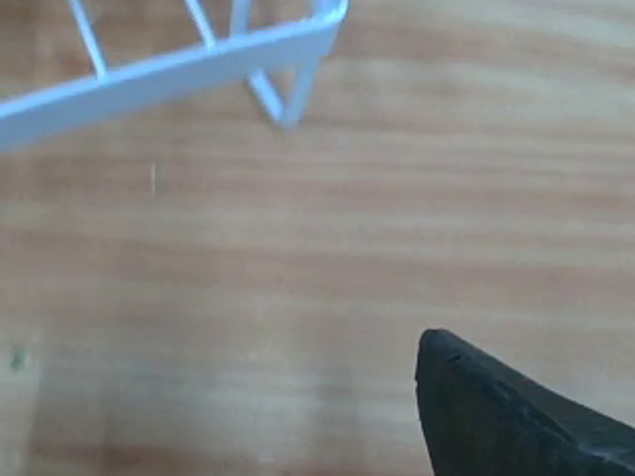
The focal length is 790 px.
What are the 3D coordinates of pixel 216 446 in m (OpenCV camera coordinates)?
(-0.024, 0.050, 0.189)

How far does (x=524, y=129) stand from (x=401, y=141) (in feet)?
0.125

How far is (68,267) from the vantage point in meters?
0.198

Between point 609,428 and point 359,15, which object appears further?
point 359,15

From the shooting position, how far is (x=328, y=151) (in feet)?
0.747

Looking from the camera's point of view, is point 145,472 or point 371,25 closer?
point 145,472

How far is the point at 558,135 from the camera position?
0.246 m

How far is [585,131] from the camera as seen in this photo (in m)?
0.248

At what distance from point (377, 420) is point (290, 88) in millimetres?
96

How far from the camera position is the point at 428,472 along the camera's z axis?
0.649 ft

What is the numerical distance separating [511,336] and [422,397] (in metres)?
0.073

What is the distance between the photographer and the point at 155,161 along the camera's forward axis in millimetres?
215

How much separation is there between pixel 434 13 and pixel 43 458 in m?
0.176

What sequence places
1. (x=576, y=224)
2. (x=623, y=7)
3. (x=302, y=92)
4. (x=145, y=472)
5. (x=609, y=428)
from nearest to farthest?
(x=609, y=428) → (x=145, y=472) → (x=302, y=92) → (x=576, y=224) → (x=623, y=7)

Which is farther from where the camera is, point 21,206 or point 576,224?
point 576,224

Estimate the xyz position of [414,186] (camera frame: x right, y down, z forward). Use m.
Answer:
(0.026, -0.015, 0.229)

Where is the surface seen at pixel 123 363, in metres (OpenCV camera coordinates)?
(-0.048, 0.031, 0.192)

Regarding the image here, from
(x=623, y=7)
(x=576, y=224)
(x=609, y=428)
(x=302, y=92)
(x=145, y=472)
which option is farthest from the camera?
(x=623, y=7)

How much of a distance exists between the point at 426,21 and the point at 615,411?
0.126 meters

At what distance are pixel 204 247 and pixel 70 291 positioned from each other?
0.121 ft

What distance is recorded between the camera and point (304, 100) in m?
0.210

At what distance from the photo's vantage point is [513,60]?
9.99 inches

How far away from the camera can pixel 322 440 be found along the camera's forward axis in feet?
0.641
